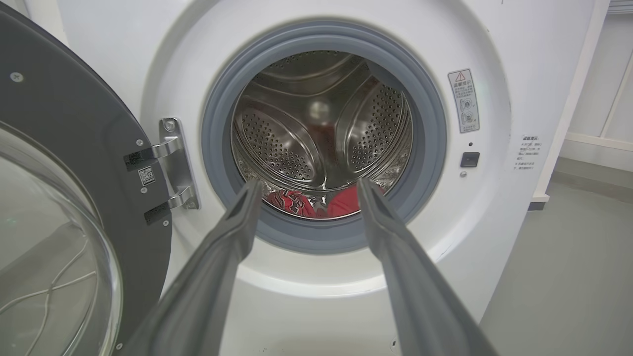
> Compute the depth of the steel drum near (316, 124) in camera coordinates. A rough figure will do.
Around 73 cm.
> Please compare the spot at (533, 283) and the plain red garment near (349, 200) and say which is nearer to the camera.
The plain red garment near (349, 200).
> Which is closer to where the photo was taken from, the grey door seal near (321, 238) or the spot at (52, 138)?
The spot at (52, 138).
